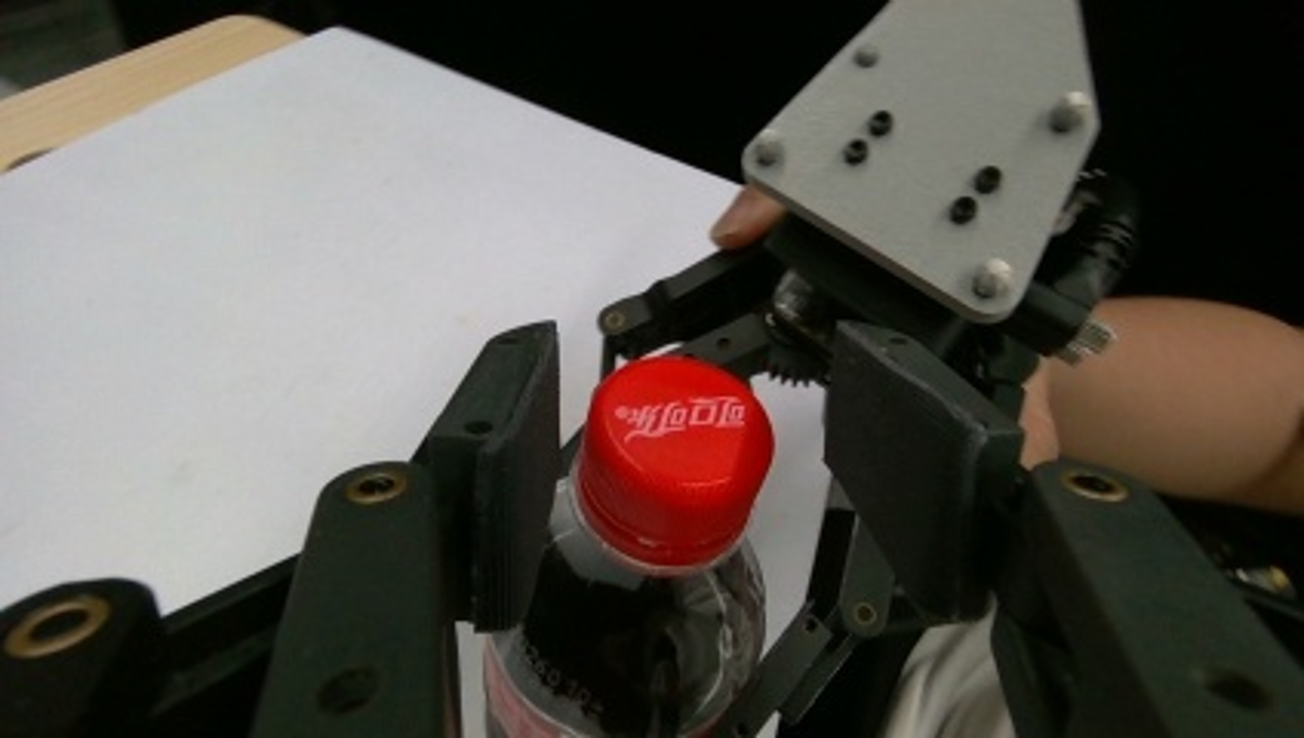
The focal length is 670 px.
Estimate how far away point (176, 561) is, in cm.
26.6
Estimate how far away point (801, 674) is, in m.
0.15
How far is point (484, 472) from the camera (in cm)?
7.6
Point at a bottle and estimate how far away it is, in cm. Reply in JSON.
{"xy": [625, 656], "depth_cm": 11.4}
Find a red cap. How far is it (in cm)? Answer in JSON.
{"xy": [678, 453], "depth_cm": 9.6}
